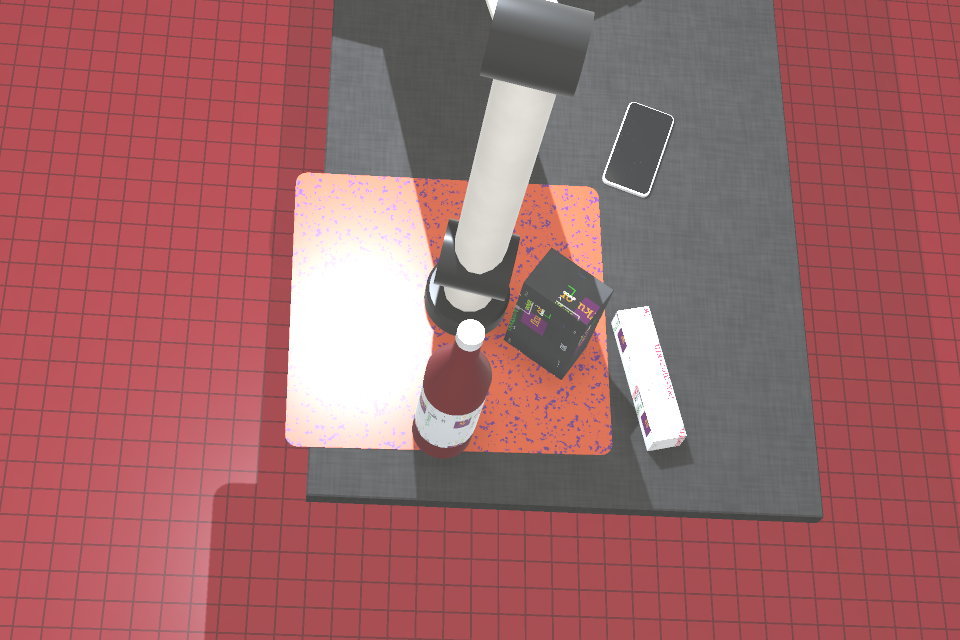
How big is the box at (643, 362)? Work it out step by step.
Real size: about 18.8 cm
Opposite edges: (628, 309), (668, 447)
Size in pixels = sqrt((668 - 628)^2 + (447 - 309)^2) = 144 px
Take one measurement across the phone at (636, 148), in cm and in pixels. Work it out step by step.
Real size: about 6.7 cm
Opposite edges: (615, 141), (660, 157)
Size in pixels = sqrt((660 - 615)^2 + (157 - 141)^2) = 48 px
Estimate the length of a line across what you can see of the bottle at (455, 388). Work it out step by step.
Real size: about 7.3 cm
Opposite edges: (423, 378), (484, 398)
Size in pixels = sqrt((484 - 423)^2 + (398 - 378)^2) = 64 px
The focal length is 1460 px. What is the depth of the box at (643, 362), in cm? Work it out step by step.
Distance = focal length * real size / size in pixels = 1460 * 18.8 / 144 = 190.6 cm
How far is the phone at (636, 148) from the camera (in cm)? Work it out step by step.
Distance = focal length * real size / size in pixels = 1460 * 6.7 / 48 = 203.8 cm
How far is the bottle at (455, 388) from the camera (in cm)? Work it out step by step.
Distance = focal length * real size / size in pixels = 1460 * 7.3 / 64 = 166.5 cm
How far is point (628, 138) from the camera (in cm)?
203.7
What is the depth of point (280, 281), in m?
2.90
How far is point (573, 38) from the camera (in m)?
1.33
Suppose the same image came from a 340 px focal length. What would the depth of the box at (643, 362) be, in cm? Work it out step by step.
Distance = focal length * real size / size in pixels = 340 * 18.8 / 144 = 44.4 cm
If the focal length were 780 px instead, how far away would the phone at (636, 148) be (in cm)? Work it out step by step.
Distance = focal length * real size / size in pixels = 780 * 6.7 / 48 = 108.9 cm
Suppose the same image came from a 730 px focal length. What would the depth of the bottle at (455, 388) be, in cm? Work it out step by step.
Distance = focal length * real size / size in pixels = 730 * 7.3 / 64 = 83.3 cm
